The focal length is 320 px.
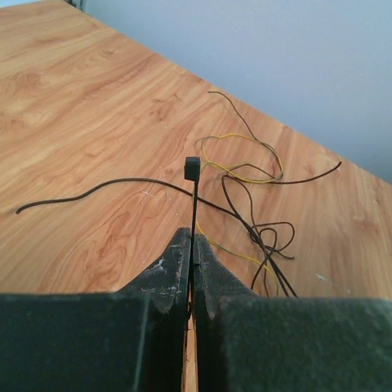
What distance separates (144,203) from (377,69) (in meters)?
0.456

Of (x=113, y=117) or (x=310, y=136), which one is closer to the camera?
(x=113, y=117)

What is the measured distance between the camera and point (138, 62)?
1.627ft

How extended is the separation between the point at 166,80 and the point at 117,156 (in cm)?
21.2

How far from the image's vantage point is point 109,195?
29.1cm

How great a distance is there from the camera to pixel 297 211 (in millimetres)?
388

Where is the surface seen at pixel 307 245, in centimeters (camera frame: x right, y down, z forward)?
(12.2, 5.5, 35.0)

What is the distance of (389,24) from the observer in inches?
18.85

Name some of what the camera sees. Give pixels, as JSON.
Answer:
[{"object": "long thin black-brown wires", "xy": [253, 237]}]

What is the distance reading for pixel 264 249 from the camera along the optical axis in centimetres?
31.6

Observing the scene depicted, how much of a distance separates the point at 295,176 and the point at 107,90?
0.904ft

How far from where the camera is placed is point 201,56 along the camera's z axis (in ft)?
1.932

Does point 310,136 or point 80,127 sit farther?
point 310,136

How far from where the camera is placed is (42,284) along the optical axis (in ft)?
0.703

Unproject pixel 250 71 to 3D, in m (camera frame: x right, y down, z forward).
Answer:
(0.098, -0.225, 0.577)

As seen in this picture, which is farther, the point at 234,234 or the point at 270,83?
the point at 270,83

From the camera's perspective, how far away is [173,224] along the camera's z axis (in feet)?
0.975

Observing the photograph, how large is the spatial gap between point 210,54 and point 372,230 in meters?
0.401
